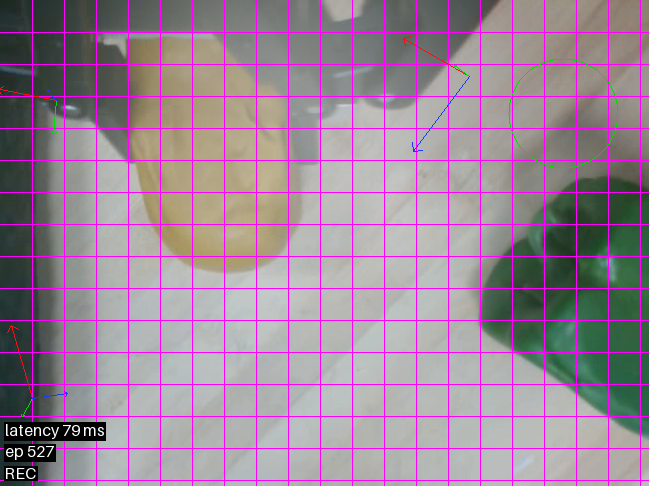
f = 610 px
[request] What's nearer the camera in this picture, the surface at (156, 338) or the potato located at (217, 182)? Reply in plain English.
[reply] The potato located at (217, 182).
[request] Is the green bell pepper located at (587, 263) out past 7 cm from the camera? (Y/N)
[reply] Y
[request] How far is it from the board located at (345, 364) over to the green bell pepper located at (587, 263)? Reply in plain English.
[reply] Close to 10.2 cm.
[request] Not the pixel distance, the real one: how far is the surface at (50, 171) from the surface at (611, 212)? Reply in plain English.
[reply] Around 19.4 cm, point to point.
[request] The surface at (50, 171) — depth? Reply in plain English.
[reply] The camera is 23.3 cm from the surface at (50, 171).
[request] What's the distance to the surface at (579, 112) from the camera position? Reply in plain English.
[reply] Around 23.1 cm.
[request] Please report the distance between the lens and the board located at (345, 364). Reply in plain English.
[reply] Roughly 24.2 cm from the viewpoint.
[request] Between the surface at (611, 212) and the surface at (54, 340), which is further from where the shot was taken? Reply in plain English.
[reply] Probably the surface at (54, 340).
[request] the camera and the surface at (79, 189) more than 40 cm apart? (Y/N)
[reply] N
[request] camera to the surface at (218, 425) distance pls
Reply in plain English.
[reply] Looks like 24.5 cm.
